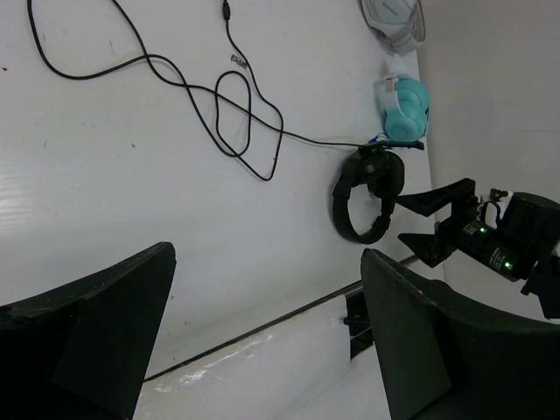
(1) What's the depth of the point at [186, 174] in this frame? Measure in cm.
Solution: 43.6
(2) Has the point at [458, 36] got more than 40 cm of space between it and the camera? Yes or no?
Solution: Yes.
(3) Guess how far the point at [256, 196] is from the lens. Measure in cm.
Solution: 50.8
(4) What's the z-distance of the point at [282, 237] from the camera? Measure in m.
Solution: 0.538
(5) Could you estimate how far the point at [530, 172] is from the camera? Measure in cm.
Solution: 72.1
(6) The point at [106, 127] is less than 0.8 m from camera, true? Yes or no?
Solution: Yes.
